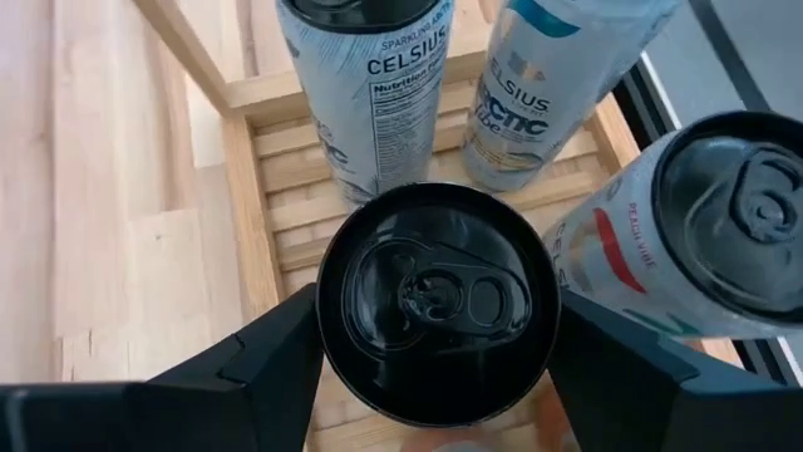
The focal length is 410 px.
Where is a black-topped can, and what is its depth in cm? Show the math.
Pixel: (439, 303)
Edge pixels: (437, 183), (437, 426)
Span in pixels = 426 - 183 = 243 px
Physical span ≈ 5.6 cm
Depth = focal length * physical span / span in pixels = 410 * 5.6 / 243 = 9.4 cm
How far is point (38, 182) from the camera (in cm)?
27.1
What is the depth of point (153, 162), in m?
0.275
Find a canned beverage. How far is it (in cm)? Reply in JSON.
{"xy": [675, 249], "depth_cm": 9.9}
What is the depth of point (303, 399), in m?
0.084
